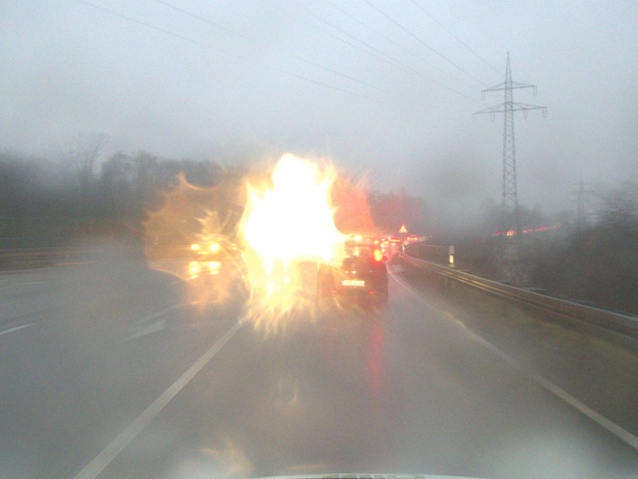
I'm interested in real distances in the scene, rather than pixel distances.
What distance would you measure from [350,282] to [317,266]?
2.50 feet

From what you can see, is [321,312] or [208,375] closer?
[208,375]

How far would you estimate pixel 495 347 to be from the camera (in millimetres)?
9081

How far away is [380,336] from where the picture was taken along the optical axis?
13615 mm

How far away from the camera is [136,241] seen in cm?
3680

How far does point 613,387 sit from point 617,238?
1031 centimetres

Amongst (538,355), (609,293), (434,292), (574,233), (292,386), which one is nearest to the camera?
(292,386)

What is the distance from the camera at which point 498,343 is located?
9.18 metres

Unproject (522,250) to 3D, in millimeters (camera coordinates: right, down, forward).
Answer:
(7455, 401, 23347)

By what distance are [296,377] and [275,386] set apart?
0.23 metres

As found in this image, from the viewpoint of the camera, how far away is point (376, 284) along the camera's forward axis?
13674mm

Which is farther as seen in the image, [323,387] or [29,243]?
[29,243]

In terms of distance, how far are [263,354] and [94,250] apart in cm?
2667

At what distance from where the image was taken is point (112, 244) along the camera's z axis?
3444 cm

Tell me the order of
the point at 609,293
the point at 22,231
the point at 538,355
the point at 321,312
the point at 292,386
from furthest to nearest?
the point at 22,231 > the point at 609,293 > the point at 321,312 > the point at 538,355 > the point at 292,386

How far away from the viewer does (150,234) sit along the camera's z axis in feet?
127

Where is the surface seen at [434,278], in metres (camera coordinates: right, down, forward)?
(3.14, 1.01, 17.34)

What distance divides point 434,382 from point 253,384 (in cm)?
193

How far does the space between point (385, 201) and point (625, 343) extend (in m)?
52.6

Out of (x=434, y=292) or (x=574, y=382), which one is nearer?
(x=574, y=382)

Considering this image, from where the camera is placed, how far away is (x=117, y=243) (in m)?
34.7

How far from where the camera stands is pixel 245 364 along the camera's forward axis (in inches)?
295

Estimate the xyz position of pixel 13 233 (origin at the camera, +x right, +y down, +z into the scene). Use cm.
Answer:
(-1280, -25, 2747)
